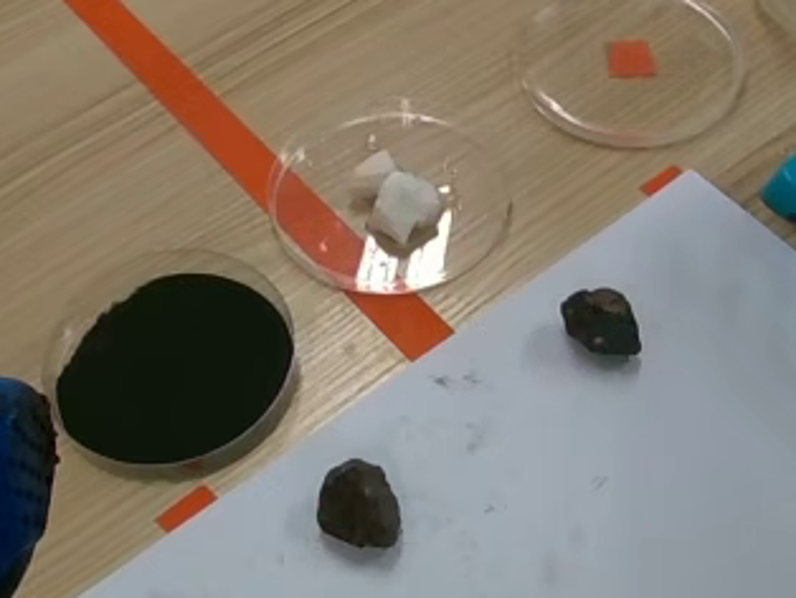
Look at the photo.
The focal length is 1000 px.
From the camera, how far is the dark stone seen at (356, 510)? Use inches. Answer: The dark stone seen at (356, 510) sits about 12.1 inches away.
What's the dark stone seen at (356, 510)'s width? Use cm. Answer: Close to 2.5 centimeters.
